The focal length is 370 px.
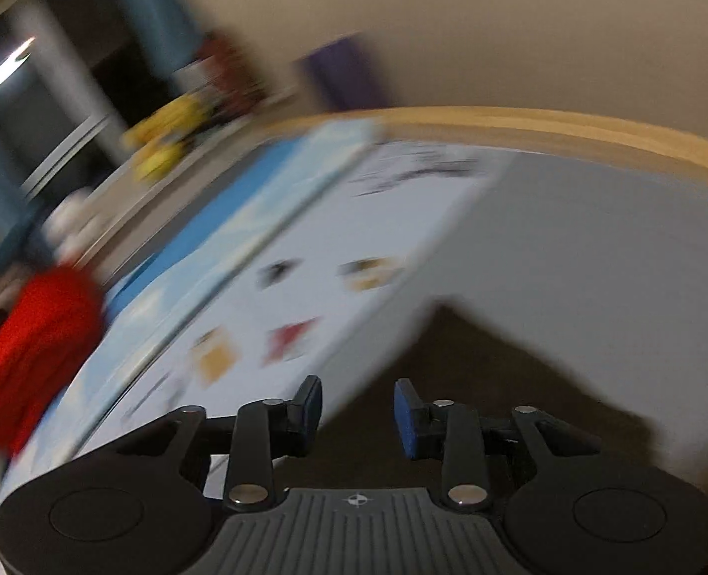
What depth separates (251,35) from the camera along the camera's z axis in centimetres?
113.6

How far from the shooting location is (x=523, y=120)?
49.7 centimetres

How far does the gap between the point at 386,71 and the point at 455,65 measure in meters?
0.295

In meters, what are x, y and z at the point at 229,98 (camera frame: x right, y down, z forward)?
(-0.492, -0.751, 1.277)

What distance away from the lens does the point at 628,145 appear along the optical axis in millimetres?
356

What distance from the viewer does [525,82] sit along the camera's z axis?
77.4cm

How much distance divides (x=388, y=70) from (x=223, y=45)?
0.616 m

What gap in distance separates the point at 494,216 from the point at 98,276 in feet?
4.511

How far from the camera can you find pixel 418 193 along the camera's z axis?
562 millimetres

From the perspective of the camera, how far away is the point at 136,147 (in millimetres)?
1271

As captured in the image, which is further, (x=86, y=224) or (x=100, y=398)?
(x=86, y=224)

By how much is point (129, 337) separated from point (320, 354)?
564mm

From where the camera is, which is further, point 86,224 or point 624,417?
point 86,224

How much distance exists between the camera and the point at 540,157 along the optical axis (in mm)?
479

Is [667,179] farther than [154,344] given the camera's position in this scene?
No

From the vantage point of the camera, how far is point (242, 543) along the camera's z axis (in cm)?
4.4

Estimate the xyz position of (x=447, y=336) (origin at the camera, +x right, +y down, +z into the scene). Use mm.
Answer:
(93, 49, 359)
